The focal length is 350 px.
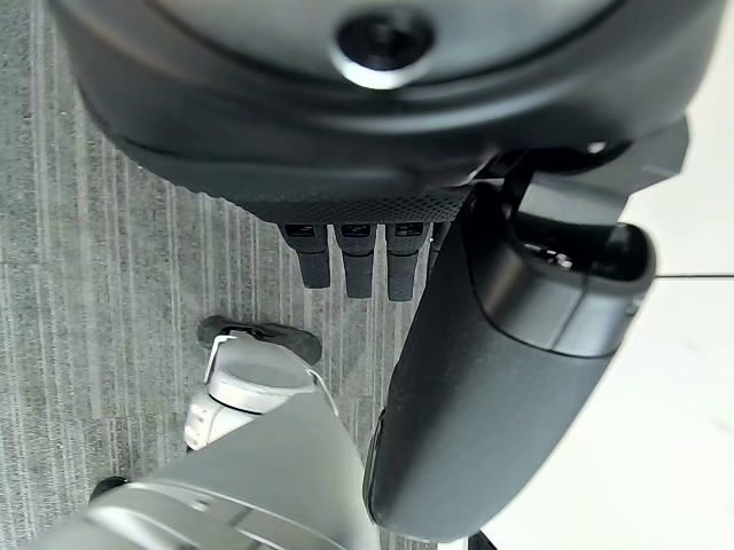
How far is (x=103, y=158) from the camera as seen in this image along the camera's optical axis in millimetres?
446

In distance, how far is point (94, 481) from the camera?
1.605ft

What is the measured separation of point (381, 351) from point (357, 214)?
1.645 feet

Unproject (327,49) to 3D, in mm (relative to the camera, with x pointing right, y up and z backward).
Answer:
(-7, 29, -42)

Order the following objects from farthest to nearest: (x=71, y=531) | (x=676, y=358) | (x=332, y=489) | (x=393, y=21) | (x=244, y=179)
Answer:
(x=676, y=358), (x=332, y=489), (x=71, y=531), (x=244, y=179), (x=393, y=21)

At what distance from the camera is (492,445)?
7.4cm

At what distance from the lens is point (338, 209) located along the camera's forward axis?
0.348 ft

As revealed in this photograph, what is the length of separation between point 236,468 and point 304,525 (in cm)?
4.4

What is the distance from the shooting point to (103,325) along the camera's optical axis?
18.57 inches

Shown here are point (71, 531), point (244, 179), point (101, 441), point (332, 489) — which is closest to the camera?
point (244, 179)

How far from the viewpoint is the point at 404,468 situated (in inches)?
3.32

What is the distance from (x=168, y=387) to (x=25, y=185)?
0.314m

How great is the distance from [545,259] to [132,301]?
56.1 cm

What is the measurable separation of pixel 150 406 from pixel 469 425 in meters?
0.572

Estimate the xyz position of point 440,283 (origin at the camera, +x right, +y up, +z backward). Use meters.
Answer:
(0.011, 0.001, -0.069)

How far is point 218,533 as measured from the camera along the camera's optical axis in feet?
0.416

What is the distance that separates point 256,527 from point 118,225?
477 mm

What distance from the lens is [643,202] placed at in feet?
0.978

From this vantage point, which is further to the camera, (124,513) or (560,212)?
(124,513)

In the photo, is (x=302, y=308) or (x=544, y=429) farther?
(x=302, y=308)

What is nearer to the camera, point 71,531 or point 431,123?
point 431,123

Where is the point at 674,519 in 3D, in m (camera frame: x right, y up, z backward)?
(0.236, -0.188, -0.276)

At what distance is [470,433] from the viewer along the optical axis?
73mm
